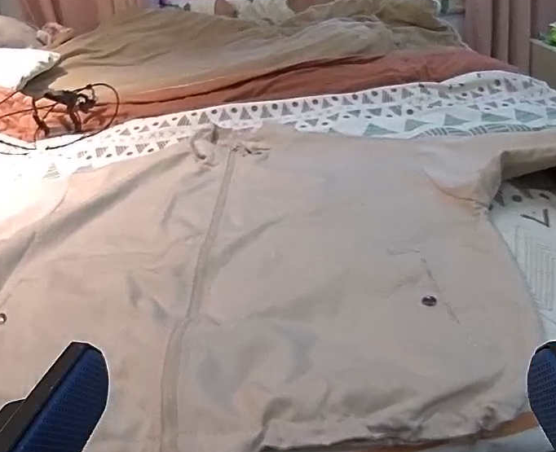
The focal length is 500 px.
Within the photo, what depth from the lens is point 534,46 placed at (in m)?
1.719

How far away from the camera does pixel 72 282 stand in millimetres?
574

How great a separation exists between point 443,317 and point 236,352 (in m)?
0.196

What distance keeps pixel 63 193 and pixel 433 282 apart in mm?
651

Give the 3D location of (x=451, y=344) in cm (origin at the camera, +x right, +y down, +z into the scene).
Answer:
(15.2, 10.7, 41.9)

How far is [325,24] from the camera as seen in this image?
4.816 ft

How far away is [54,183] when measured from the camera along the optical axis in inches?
34.85

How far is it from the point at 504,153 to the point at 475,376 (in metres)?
0.334

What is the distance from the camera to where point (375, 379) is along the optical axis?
394 millimetres

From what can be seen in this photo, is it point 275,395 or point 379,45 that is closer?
point 275,395

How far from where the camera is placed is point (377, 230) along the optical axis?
0.613 meters

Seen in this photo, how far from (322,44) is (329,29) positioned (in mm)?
111

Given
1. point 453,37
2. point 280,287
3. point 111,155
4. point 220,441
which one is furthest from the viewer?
point 453,37

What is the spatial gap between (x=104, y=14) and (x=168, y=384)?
178.4 cm

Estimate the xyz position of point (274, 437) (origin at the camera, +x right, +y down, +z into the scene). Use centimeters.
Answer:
(-0.4, 15.4, 34.3)

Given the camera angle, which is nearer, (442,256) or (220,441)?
(220,441)

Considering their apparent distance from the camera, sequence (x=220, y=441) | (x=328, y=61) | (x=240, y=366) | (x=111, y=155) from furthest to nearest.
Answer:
(x=328, y=61), (x=111, y=155), (x=240, y=366), (x=220, y=441)

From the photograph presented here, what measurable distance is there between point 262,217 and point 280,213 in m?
0.025

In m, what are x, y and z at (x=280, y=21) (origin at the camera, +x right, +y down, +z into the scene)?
(0.000, -0.789, 1.836)

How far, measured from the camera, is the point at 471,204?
24.60 inches

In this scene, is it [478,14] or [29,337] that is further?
[478,14]

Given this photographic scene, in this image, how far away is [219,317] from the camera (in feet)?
1.621

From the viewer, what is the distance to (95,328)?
0.490 m
